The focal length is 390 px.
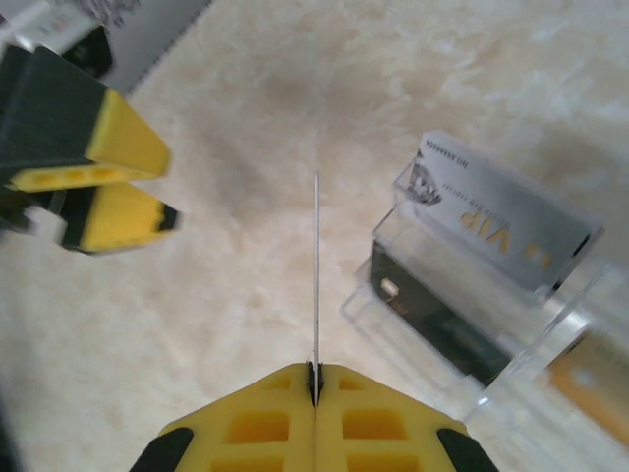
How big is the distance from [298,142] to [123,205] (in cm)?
17.2

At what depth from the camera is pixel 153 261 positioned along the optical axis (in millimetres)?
390

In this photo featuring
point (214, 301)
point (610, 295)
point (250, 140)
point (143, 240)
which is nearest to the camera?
point (610, 295)

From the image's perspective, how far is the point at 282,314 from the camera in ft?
1.03

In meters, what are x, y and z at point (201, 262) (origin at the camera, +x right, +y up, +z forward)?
(-0.106, -0.021, 0.365)

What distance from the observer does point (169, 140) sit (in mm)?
450

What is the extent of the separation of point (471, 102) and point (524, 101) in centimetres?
3.9

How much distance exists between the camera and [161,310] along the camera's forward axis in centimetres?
36.3

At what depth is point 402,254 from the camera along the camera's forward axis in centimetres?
21.7

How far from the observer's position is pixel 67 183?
171 mm

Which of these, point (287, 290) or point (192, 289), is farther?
point (192, 289)

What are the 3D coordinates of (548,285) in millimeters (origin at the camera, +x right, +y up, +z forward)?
(106, -20, 173)

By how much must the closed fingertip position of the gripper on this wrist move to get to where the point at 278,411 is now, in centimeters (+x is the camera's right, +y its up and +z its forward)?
(-0.7, 0.4, -2.3)

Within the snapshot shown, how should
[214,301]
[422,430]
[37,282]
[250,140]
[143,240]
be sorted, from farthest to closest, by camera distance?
[37,282], [250,140], [214,301], [143,240], [422,430]

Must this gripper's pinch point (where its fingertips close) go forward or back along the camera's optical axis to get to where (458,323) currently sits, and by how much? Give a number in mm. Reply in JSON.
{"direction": "forward", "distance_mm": 105}

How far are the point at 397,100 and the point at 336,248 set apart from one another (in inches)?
5.72

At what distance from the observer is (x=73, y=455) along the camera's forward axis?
0.34m

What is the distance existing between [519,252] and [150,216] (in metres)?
0.23

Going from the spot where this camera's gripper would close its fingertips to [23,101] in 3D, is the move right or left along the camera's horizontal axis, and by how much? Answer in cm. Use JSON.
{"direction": "left", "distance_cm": 11.8}

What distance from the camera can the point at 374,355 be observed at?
10.77 inches

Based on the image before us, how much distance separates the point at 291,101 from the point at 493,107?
193 millimetres

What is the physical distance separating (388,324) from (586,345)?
135 mm

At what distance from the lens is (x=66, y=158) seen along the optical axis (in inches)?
6.07

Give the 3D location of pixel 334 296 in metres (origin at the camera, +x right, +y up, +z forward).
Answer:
(0.015, -0.044, 0.301)

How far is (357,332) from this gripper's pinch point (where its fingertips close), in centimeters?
19.6

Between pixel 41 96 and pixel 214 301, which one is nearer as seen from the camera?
pixel 41 96
